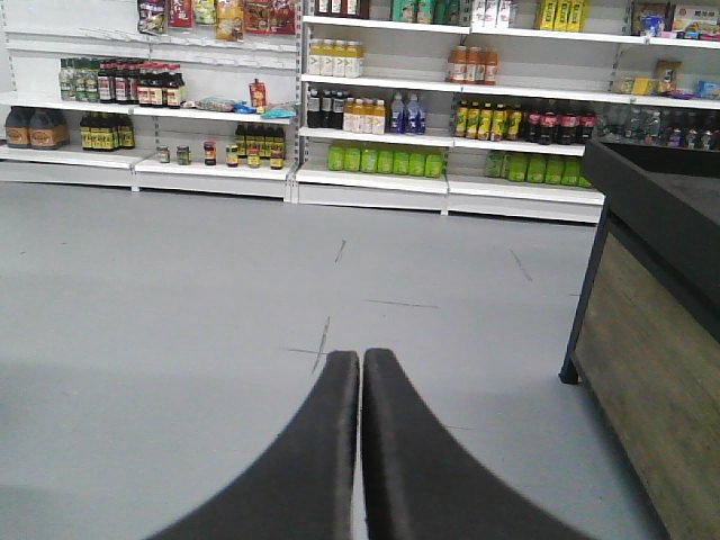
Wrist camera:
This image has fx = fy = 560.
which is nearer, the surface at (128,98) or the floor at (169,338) floor at (169,338)
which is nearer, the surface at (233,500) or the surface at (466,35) surface at (233,500)
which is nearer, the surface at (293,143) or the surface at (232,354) surface at (232,354)
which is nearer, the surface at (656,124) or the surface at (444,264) surface at (444,264)
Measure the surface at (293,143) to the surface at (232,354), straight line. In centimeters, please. 207
